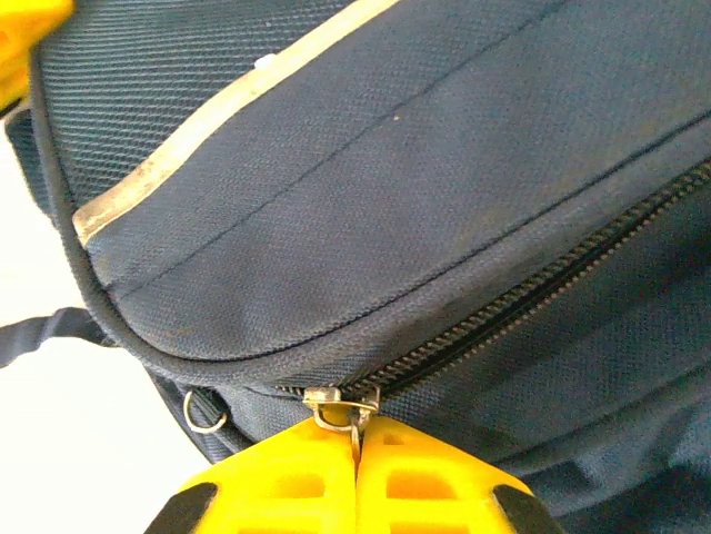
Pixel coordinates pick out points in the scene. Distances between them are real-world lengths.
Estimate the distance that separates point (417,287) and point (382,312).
7 millimetres.

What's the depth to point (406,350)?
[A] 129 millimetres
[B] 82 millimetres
[B] 82 millimetres

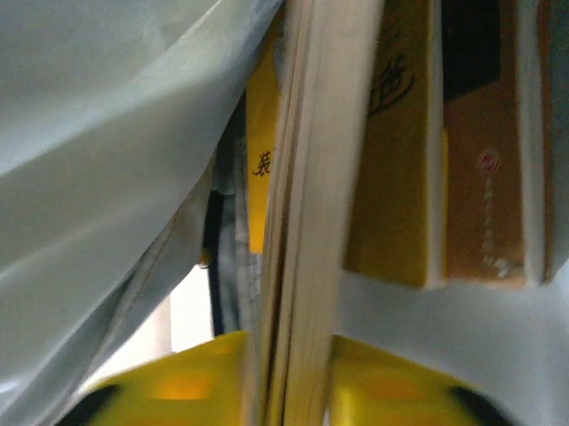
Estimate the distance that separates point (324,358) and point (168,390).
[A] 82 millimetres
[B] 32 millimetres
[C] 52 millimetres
[B] 32 millimetres

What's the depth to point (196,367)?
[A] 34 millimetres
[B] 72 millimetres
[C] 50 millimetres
[B] 72 millimetres

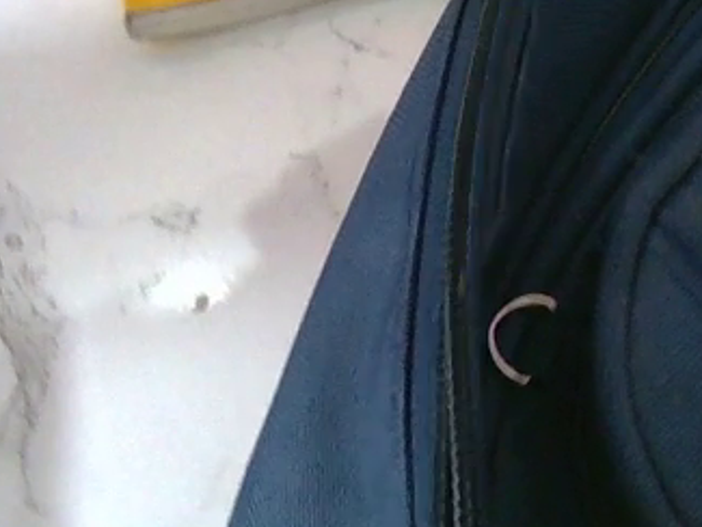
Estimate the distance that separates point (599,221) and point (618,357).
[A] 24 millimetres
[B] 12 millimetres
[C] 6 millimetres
[A] 24 millimetres

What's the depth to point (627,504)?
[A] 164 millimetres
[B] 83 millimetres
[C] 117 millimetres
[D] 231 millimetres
[C] 117 millimetres

